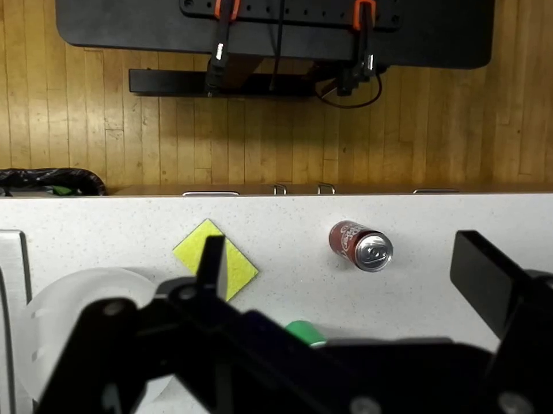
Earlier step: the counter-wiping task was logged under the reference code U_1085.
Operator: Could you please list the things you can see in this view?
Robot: I can see a drink can, a yellow square cloth or sponge, a partly hidden green object, a round translucent white item, a speckled white counter, a wooden floor, a black table with clamps, a black plastic bag and the black gripper.
Operator: distance camera the spot at (105,147)
[centimeters] Roughly is fine. Format: JSON
Robot: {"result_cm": 137}
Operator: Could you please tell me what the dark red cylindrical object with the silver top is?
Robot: It is a drink can lying on its side.
Operator: Checking: how far is the plank floor at (32,115) from the spot at (133,95) (centimeters)? Roughly is fine. Format: JSON
Robot: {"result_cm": 32}
Operator: How far from the camera would you say the plank floor at (32,115) is (centimeters)? Roughly is fine. Format: JSON
Robot: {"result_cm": 132}
Operator: Is it more than 90 cm from the camera to the yellow sponge at (238,267)? Format: JSON
Robot: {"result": false}
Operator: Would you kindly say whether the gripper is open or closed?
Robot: The gripper is open.
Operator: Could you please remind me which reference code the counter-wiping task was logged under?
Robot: U_1085
